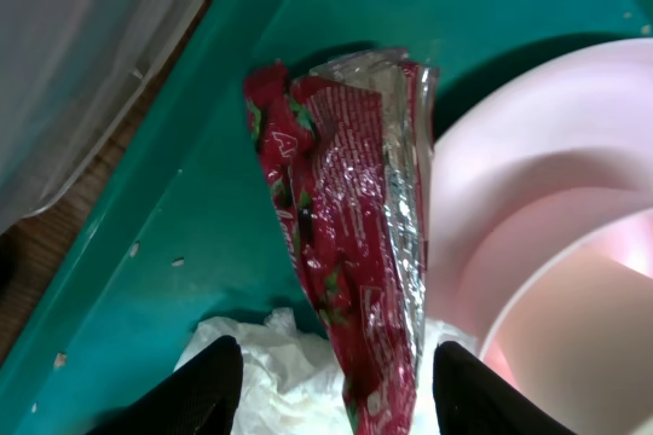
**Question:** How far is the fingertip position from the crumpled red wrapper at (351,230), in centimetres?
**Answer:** 3.8 cm

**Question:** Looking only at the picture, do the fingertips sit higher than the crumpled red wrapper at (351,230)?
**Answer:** no

